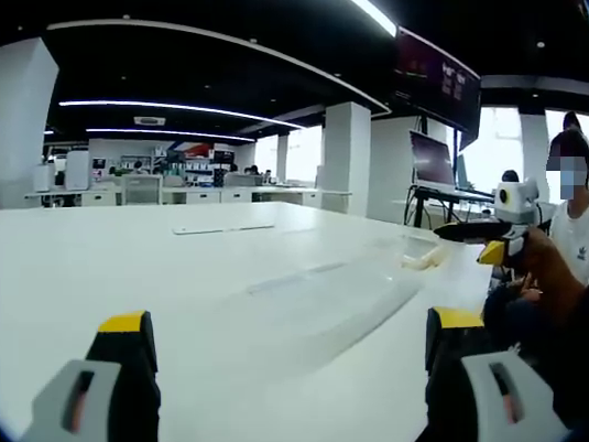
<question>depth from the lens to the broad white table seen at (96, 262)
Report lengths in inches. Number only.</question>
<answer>10.7</answer>
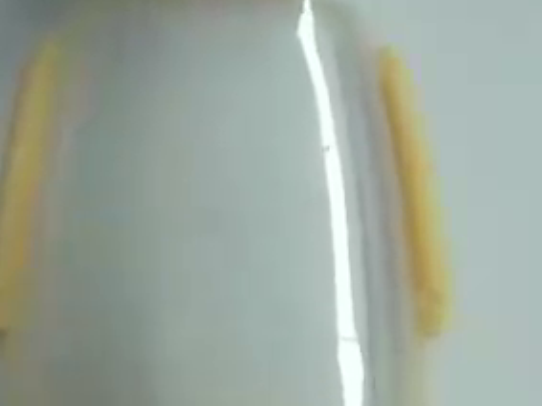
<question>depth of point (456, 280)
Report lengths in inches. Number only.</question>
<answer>5.5</answer>
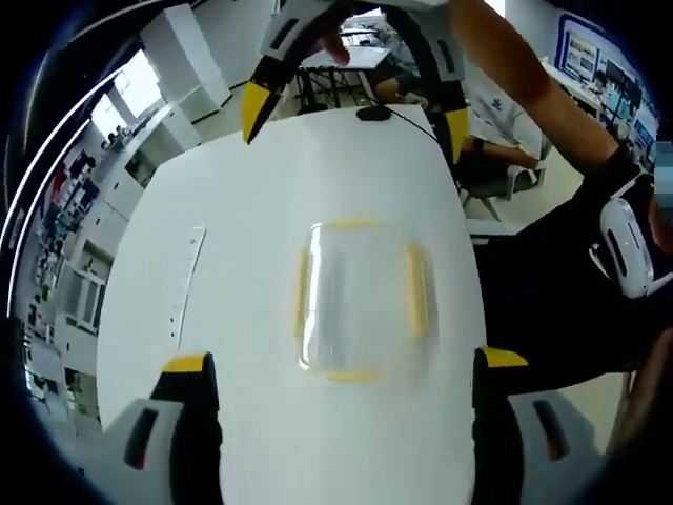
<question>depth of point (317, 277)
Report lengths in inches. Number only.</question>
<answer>14.2</answer>
